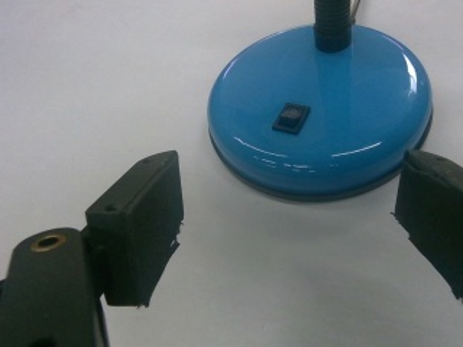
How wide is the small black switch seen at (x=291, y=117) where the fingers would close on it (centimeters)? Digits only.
1.4
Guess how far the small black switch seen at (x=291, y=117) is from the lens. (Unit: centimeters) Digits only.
17.6
